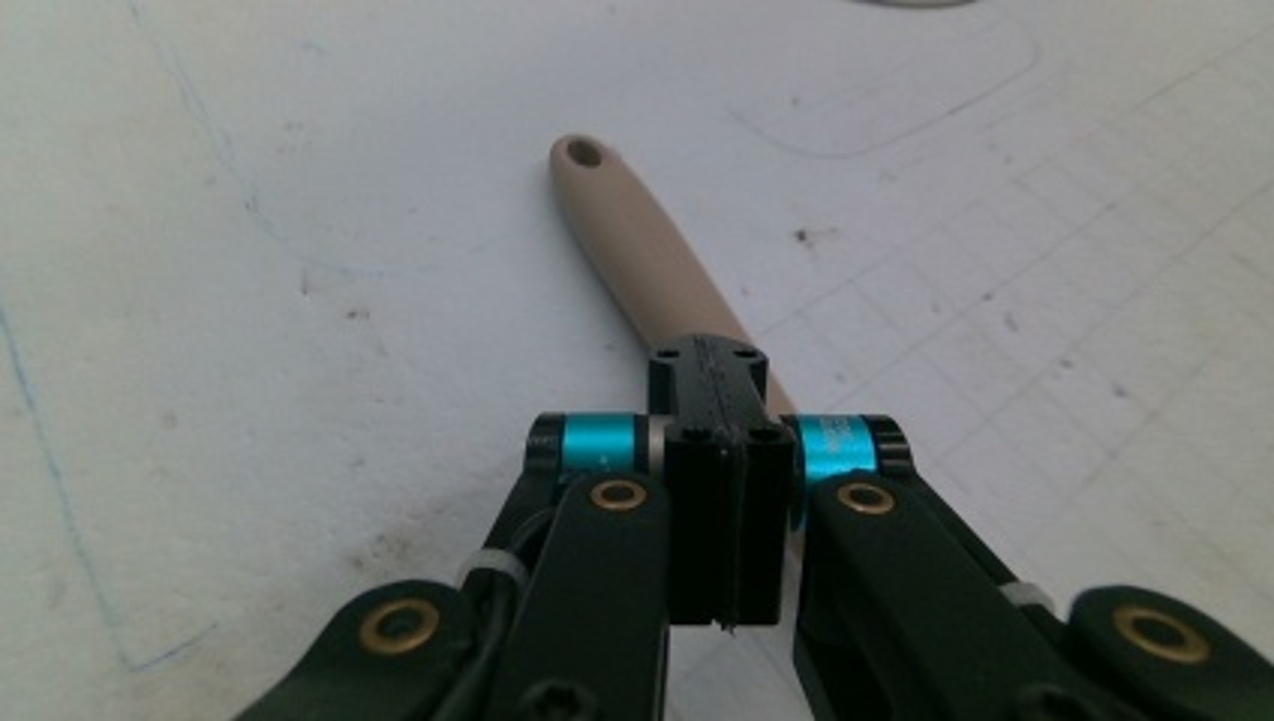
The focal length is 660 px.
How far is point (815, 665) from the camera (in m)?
0.069
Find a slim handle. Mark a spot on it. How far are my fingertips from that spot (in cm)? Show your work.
Where the fingertips would meet: pixel (693, 403), depth: about 11.4 cm
Slim handle: pixel (644, 259), depth: about 14.9 cm
Forward = object depth - fingertip depth = 14.9 - 11.4 = 3.5 cm
Right of the fingertips: about -0.8 cm
Down from the fingertips: about -3.0 cm
Total distance = sqrt(forward^2 + right^2 + down^2) = sqrt(3.5^2 + (-0.8)^2 + (-3.0)^2) = 4.7 cm
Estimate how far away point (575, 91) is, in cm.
19.8
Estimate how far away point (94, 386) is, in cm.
13.1
